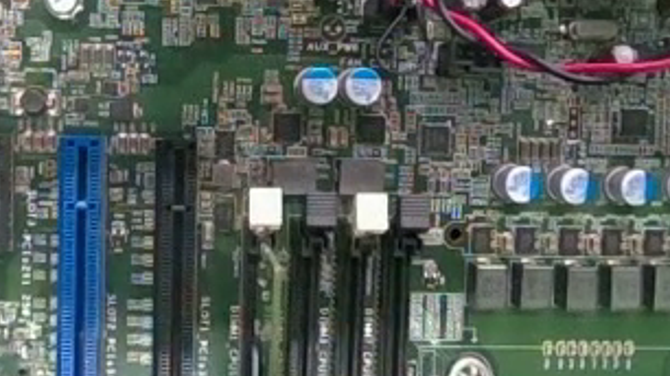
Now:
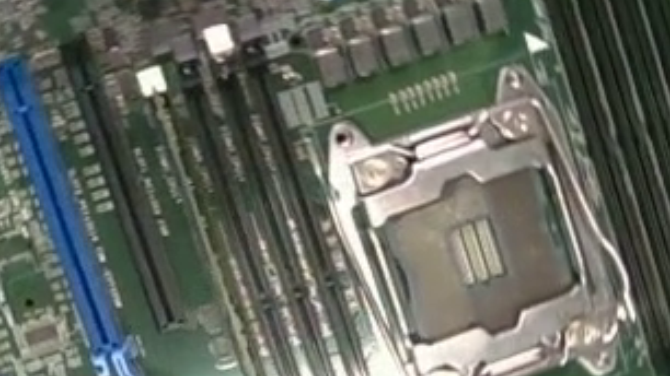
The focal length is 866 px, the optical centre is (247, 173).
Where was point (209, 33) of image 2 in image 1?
[363, 200]
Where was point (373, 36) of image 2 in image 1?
[553, 262]
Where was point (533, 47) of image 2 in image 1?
out of view
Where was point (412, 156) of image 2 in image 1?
out of view
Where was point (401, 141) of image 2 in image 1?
out of view
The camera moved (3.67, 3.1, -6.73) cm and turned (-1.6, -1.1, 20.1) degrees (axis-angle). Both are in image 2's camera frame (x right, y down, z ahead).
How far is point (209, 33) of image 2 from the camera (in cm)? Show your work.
Same point in image 1: (363, 200)
Lens distortion: small
With the camera's turn undone = (363, 200) rotated by (1.6, 1.1, -20.1) degrees = (378, 132)
Parallax in x = 378 - 209 = 169 px
Pixels from centre = 378 - 247 = 131 px
Depth = (focal length × move right - pixels from centre × move ahead) / parallax = (866 × 3.67 - 131 × (-6.73)) / 169 = (3178.22 - (-881.63)) / 169 = 4059.85 / 169 = 24.0 cm
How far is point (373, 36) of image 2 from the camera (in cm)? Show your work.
Same point in image 1: (553, 262)
Lens distortion: small
With the camera's turn undone = (553, 262) rotated by (1.6, 1.1, -20.1) degrees = (579, 125)
Parallax in x = 579 - 373 = 206 px
Pixels from centre = 579 - 247 = 332 px
Depth = (focal length × move right - pixels from centre × move ahead) / parallax = (866 × 3.67 - 332 × (-6.73)) / 206 = (3178.22 - (-2234.36)) / 206 = 5412.58 / 206 = 26.3 cm
